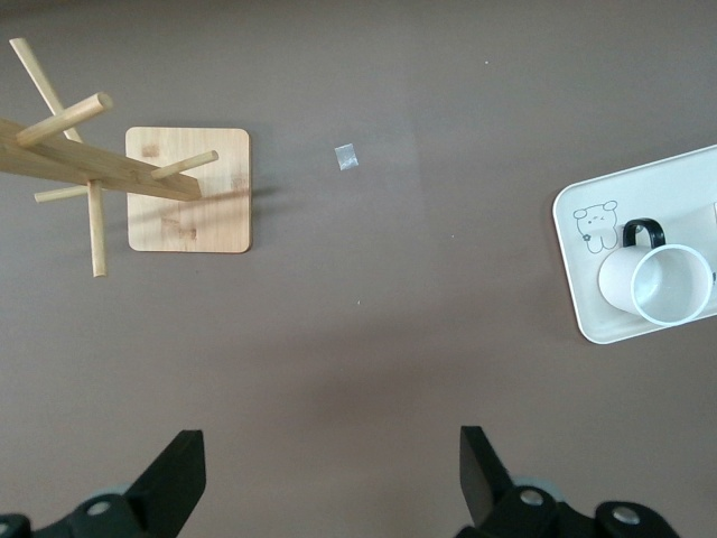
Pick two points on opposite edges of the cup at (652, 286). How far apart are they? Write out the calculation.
True span ~ 9.1 cm
Edge pixels: (636, 314), (677, 244)
Span in pixels = sqrt((677 - 636)**2 + (314 - 244)**2) = 81 px
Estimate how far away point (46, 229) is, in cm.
58.4
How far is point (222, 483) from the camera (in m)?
0.613
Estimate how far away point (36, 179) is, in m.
0.578
